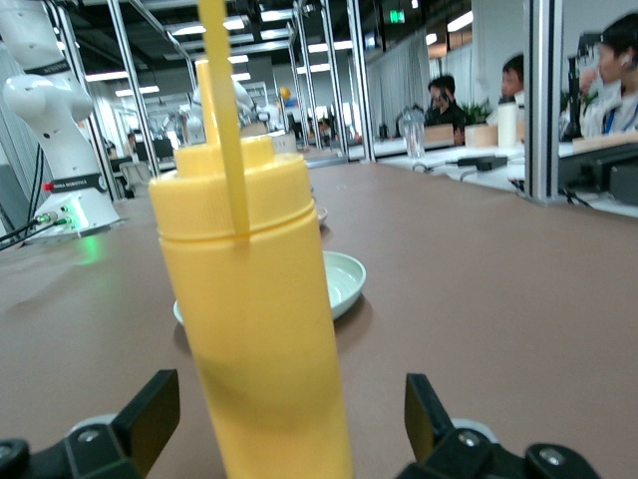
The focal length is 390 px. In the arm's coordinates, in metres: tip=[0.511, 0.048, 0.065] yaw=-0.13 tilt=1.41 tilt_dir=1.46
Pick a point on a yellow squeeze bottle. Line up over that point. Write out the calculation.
Yellow squeeze bottle: pixel (240, 239)
Where the gripper would land: (295, 381)
Offset right in the picture ≈ -0.006 m
Offset up in the picture ≈ -0.017 m (measured parallel to the ground, though from here the point appears above the landing spot)
Picture right, in the arm's axes = (cos(yaw), sin(yaw)) = (cos(-0.13), sin(-0.13)) = (0.992, -0.130)
Picture up, in the arm's axes = (-sin(yaw), cos(yaw)) = (0.130, 0.992)
Move = offset right × picture right + offset up × picture up = -0.006 × (0.992, -0.130) + (-0.017) × (0.130, 0.992) = (-0.008, -0.016) m
Goal = tip + move = (0.511, 0.048) + (-0.008, -0.016) = (0.503, 0.032) m
Length of the move = √((-0.008)² + (-0.016)²) = 0.018 m
Lined up already (within 0.02 m)? 0.018 < 0.02, so yes
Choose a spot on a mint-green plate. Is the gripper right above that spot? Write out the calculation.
Mint-green plate: pixel (344, 269)
Where the gripper would land: (295, 381)
Offset right in the picture ≈ 0.032 m
Offset up in the picture ≈ 0.273 m
Picture right, in the arm's axes = (cos(yaw), sin(yaw)) = (cos(-0.13), sin(-0.13)) = (0.992, -0.130)
Picture up, in the arm's axes = (-sin(yaw), cos(yaw)) = (0.130, 0.992)
Move = offset right × picture right + offset up × picture up = 0.032 × (0.992, -0.130) + 0.273 × (0.130, 0.992) = (0.067, 0.267) m
Goal = tip + move = (0.511, 0.048) + (0.067, 0.267) = (0.578, 0.315) m
Length of the move = √(0.067² + 0.267²) = 0.275 m
Lined up (within 0.02 m)? 0.275 ≥ 0.02, so no
